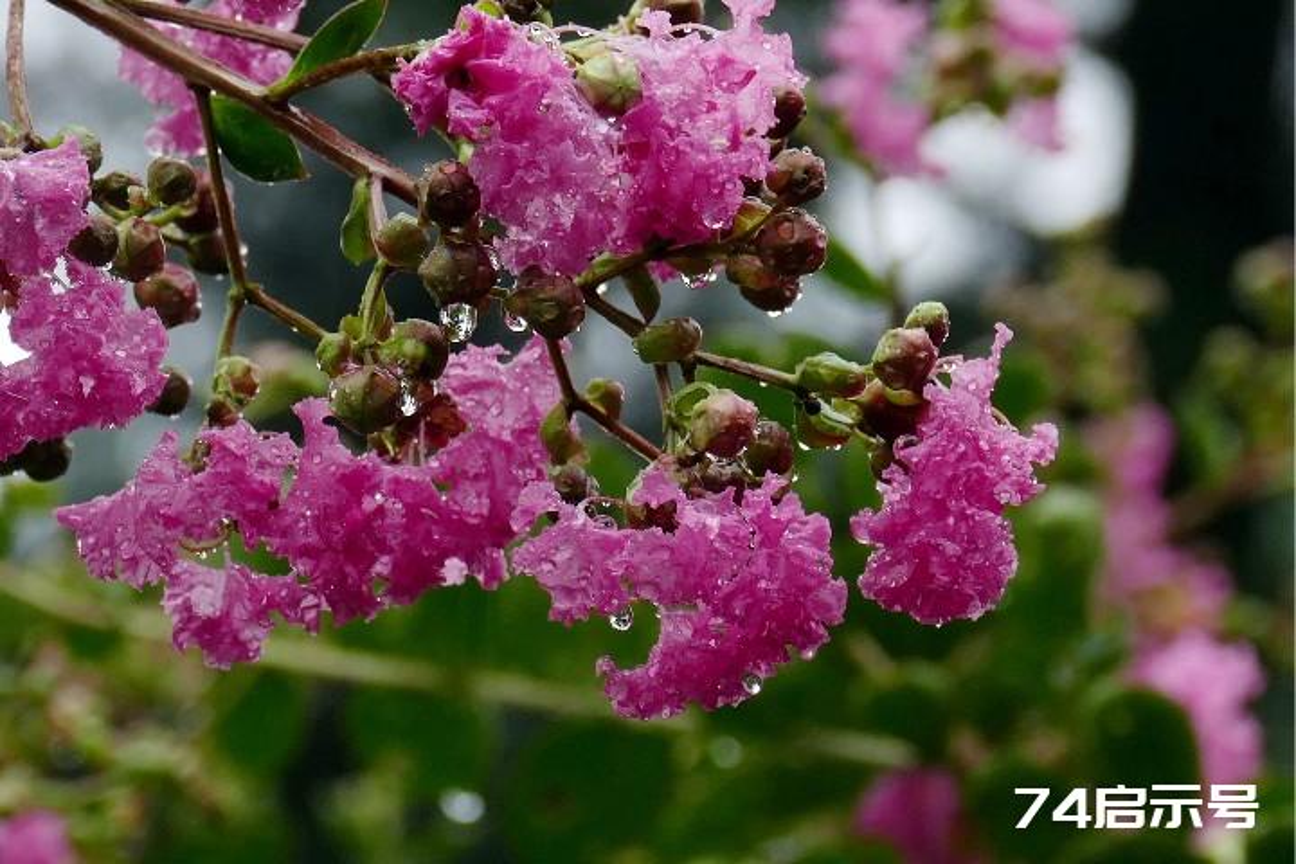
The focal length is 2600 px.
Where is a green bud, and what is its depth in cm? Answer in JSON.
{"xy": [832, 375], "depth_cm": 26.5}
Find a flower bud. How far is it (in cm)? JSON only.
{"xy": [548, 303], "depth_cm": 25.4}
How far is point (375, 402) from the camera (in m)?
0.26
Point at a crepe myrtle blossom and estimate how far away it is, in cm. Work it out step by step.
Location: (324, 512)
Endpoints: (98, 576), (540, 450)
Size in the image = √((540 − 98)² + (576 − 450)²) = 460 px
Actual size ≈ 4.7 cm
Distance = focal length × actual size ÷ size in the image = 2600 × 4.7 ÷ 460 = 26.6 cm
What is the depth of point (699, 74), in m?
0.25
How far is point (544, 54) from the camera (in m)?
0.25
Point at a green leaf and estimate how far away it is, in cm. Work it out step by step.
Location: (254, 143)
Endpoints: (211, 103), (303, 179)
Size in the image = √((303 − 211)² + (179 − 103)²) = 119 px
Actual size ≈ 1.3 cm
Distance = focal length × actual size ÷ size in the image = 2600 × 1.3 ÷ 119 = 28.4 cm
